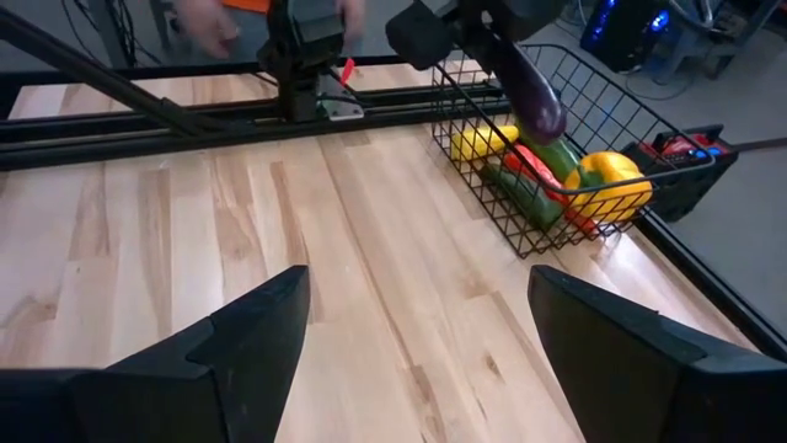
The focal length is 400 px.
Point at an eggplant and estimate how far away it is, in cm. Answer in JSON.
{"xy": [539, 111], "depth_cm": 36.0}
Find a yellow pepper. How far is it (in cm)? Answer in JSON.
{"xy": [610, 204], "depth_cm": 44.5}
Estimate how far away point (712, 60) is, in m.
2.962
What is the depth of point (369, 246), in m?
0.434
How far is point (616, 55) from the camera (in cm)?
288.7
